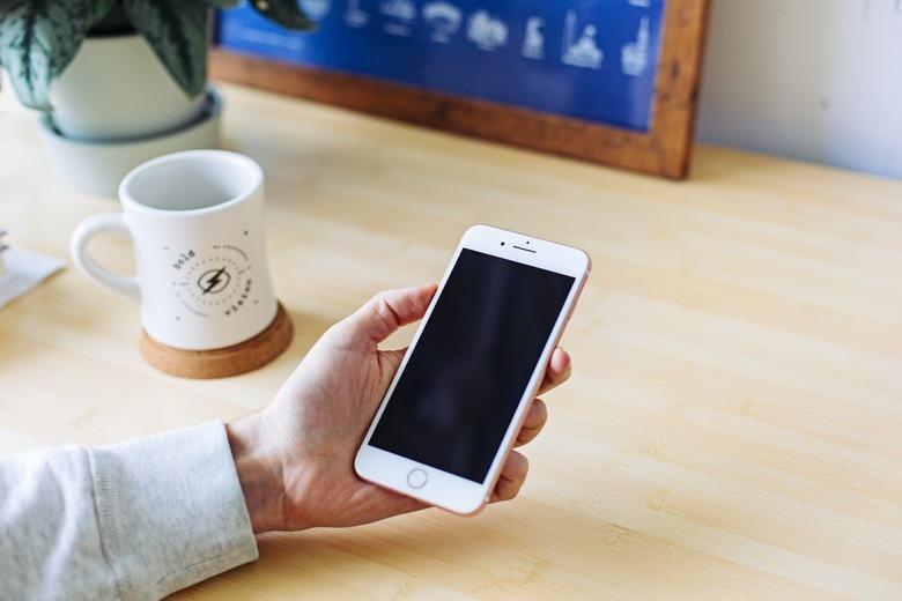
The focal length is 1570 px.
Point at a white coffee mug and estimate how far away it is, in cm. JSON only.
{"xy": [190, 247], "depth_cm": 89.0}
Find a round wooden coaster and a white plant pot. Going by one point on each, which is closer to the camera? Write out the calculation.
Round wooden coaster: at (222, 356), depth ≈ 92.6 cm
White plant pot: at (126, 154), depth ≈ 108.8 cm
Compare the depths: 92.6 < 108.8
Closer to the camera: round wooden coaster
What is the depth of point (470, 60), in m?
1.173
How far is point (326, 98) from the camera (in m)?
1.240
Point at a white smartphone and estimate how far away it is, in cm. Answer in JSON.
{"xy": [472, 369], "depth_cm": 83.0}
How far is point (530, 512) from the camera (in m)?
0.831
